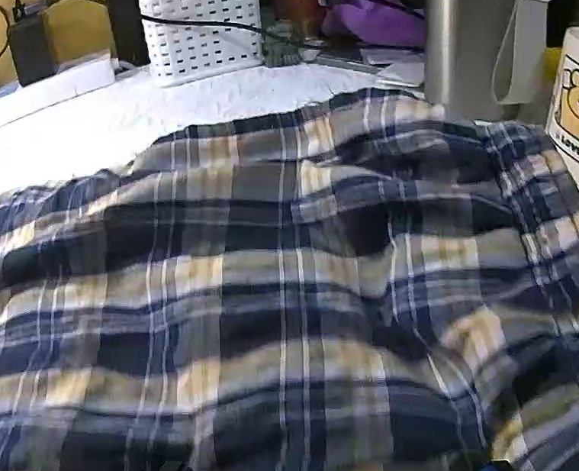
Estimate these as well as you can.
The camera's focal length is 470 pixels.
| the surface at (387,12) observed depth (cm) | 34.6 |
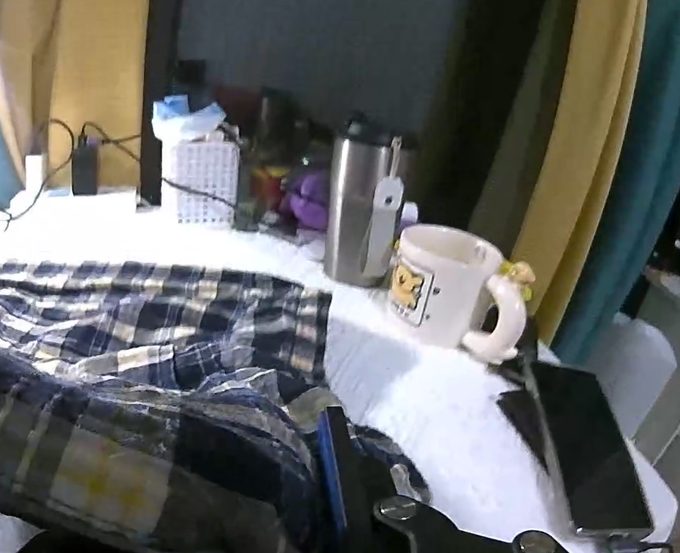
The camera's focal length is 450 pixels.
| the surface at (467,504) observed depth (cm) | 23.5 |
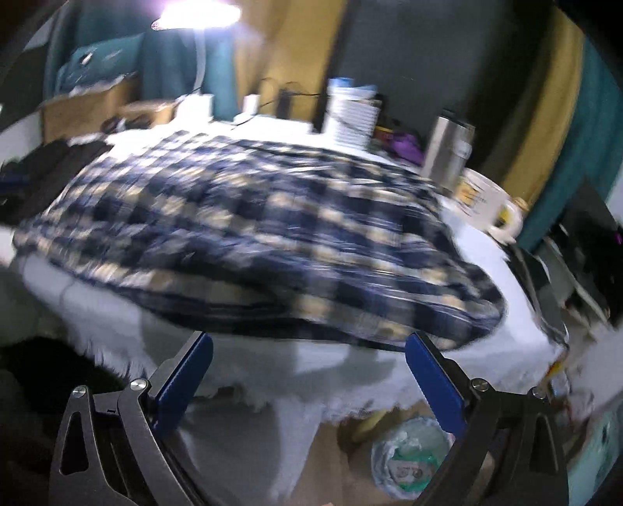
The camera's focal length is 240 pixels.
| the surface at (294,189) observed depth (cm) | 20.9 |
